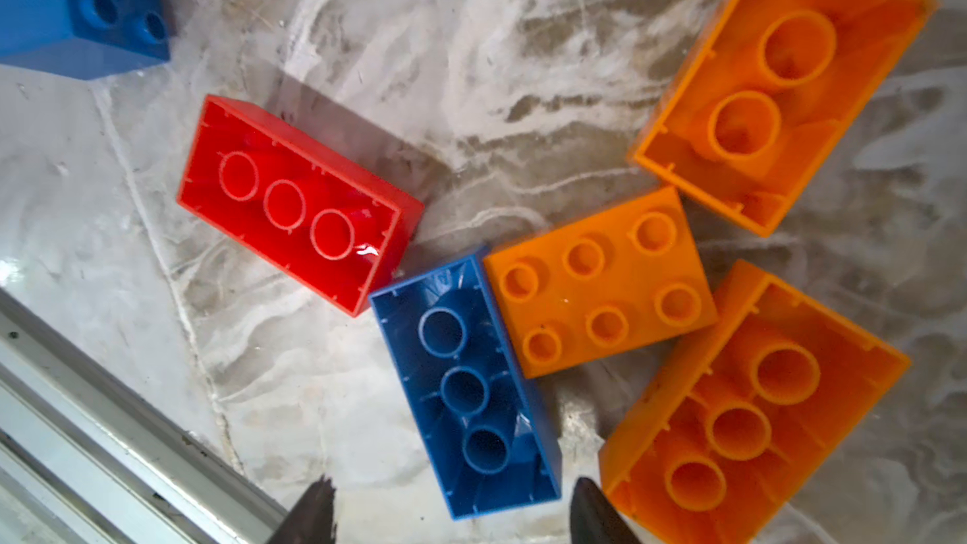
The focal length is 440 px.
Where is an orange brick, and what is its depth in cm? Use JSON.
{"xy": [600, 286], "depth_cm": 10.6}
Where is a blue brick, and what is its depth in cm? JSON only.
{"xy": [481, 418], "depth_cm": 11.9}
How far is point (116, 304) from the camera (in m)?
0.173
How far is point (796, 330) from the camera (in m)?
0.098
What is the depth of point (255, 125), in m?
0.119
